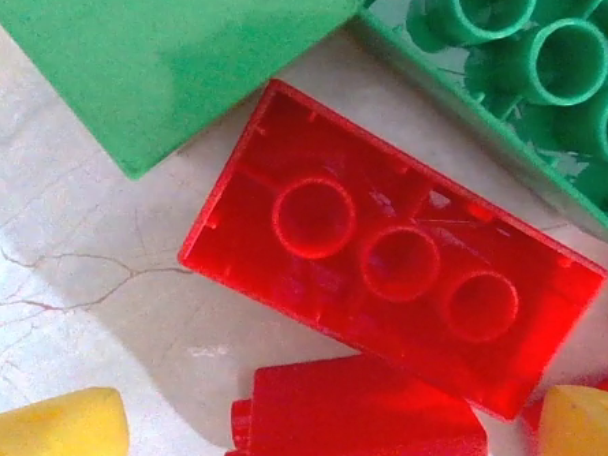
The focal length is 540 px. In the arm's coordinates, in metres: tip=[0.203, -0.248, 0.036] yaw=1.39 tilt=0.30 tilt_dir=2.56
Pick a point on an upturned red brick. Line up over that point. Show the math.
Upturned red brick: pixel (398, 254)
Going straight down, the gripper lands at: (332, 416)
Error right in the image ≈ 0.011 m
Error up in the image ≈ 0.027 m
Image right, in the arm's axes = (cos(yaw), sin(yaw)) = (cos(1.39), sin(1.39)) = (0.180, 0.984)
Image up, in the arm's axes = (-sin(yaw), cos(yaw)) = (-0.984, 0.180)
Move = error right * image right + error up * image up = 0.011 * (0.180, 0.984) + 0.027 * (-0.984, 0.180) = (-0.025, 0.016) m
Target = tip + move = (0.203, -0.248) + (-0.025, 0.016) = (0.178, -0.232) m
Length of the move = sqrt((-0.025)^2 + 0.016^2) = 0.030 m
Lined up to begin with (within 0.02 m)? 0.030 >= 0.02, so no
